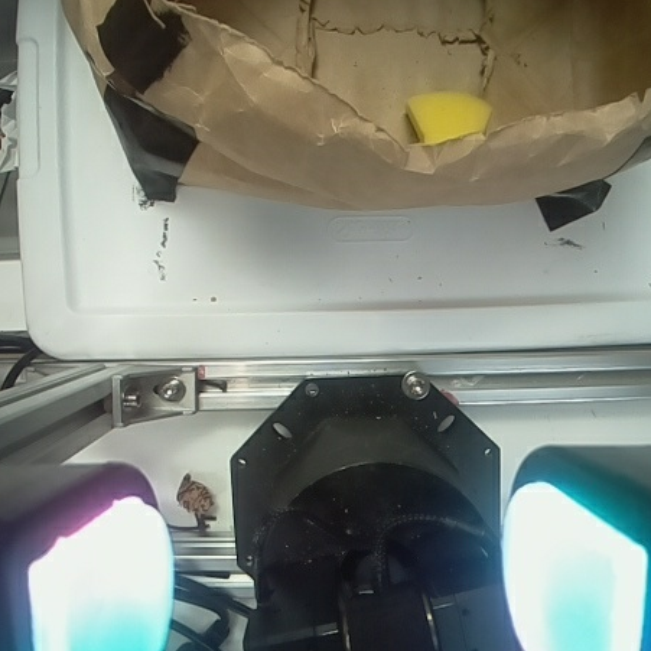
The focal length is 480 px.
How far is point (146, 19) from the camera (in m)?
0.147
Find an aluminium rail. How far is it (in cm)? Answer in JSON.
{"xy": [559, 381], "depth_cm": 28.6}
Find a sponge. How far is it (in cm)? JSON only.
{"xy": [446, 114], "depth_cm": 24.8}
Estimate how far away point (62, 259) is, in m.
0.278
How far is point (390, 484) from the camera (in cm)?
20.4
